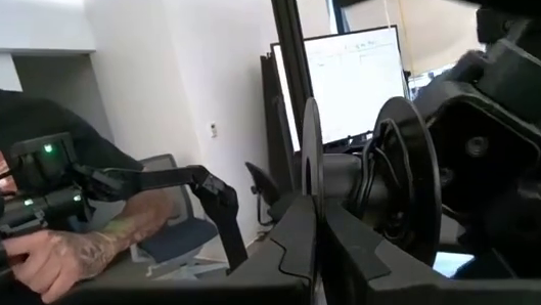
(1) Distance from the spot at pixel [51, 25] to the spot at pixel [379, 242], in cm?
Solution: Roughly 353cm.
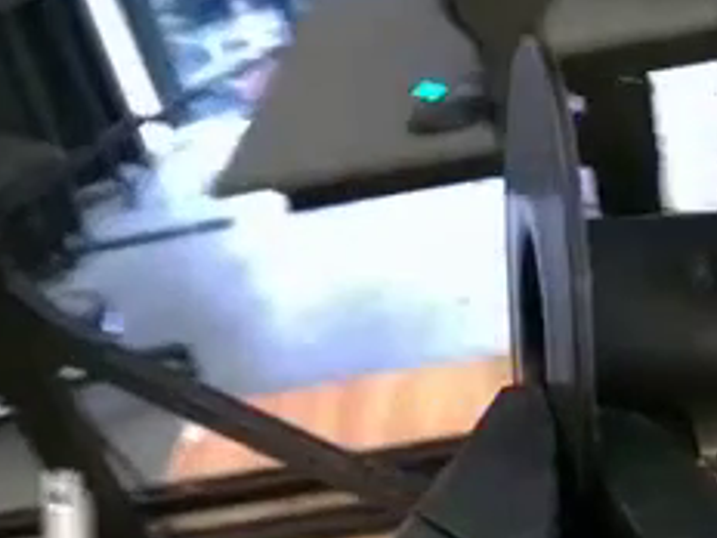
(2) Distance from the spot at pixel [304, 511] to the spot at pixel [63, 245], in cm?
Solution: Roughly 243cm.
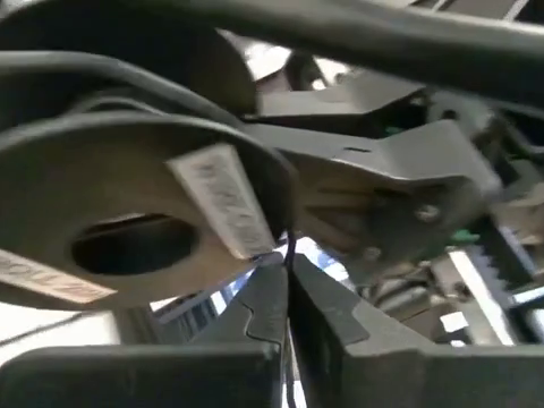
(3) Distance from the spot at pixel [343, 229] to the spot at pixel [152, 363], in cm?
Solution: Roughly 9cm.
